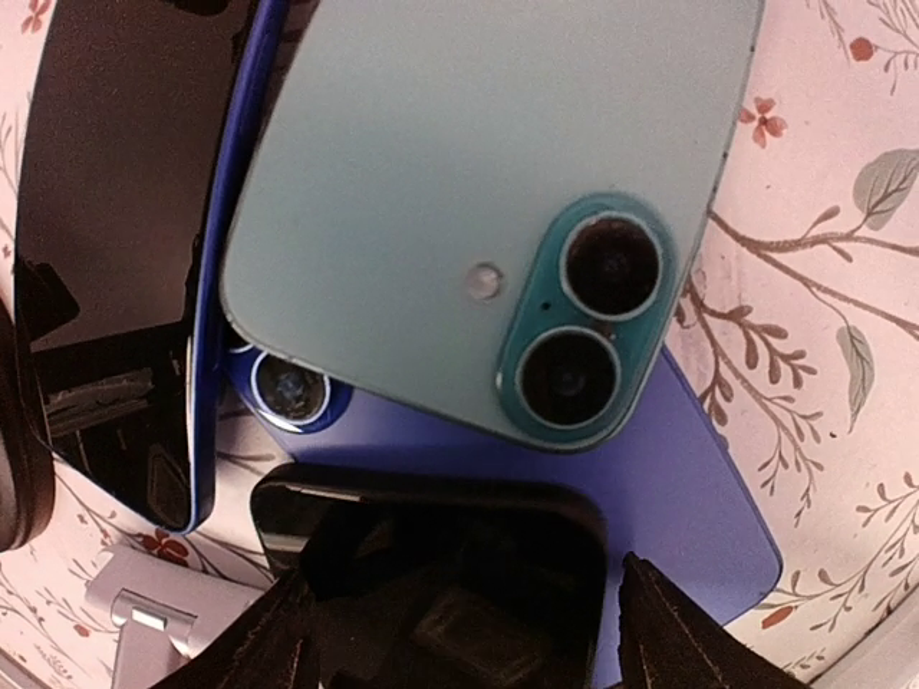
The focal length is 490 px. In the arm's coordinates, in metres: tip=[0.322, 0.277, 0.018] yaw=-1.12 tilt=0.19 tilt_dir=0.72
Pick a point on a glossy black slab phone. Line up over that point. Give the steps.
Glossy black slab phone: pixel (135, 82)
Spot straight below the gripper: (468, 592)
Error right in the picture ≈ -0.057 m
Error up in the picture ≈ 0.104 m
Picture right, in the arm's axes = (cos(yaw), sin(yaw)) = (cos(-1.12), sin(-1.12)) = (0.436, -0.900)
Picture up, in the arm's axes = (-sin(yaw), cos(yaw)) = (0.900, 0.436)
Move = error right · picture right + error up · picture up = -0.057 · (0.436, -0.900) + 0.104 · (0.900, 0.436) = (0.069, 0.097) m
Goal = tip + move = (0.322, 0.277) + (0.069, 0.097) = (0.391, 0.374) m
Length of the move = √(0.069² + 0.097²) = 0.119 m
Lined up already (within 0.02 m)? 0.119 ≥ 0.02, so no
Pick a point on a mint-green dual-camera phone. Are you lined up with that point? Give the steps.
Mint-green dual-camera phone: pixel (467, 233)
Spot straight below the gripper: (468, 592)
Error right in the picture ≈ 0.002 m
Error up in the picture ≈ 0.072 m
Picture right, in the arm's axes = (cos(yaw), sin(yaw)) = (cos(-1.12), sin(-1.12)) = (0.436, -0.900)
Picture up, in the arm's axes = (-sin(yaw), cos(yaw)) = (0.900, 0.436)
Move = error right · picture right + error up · picture up = 0.002 · (0.436, -0.900) + 0.072 · (0.900, 0.436) = (0.066, 0.030) m
Goal = tip + move = (0.322, 0.277) + (0.066, 0.030) = (0.388, 0.307) m
Length of the move = √(0.066² + 0.030²) = 0.072 m
Lined up (within 0.02 m)? 0.072 ≥ 0.02, so no
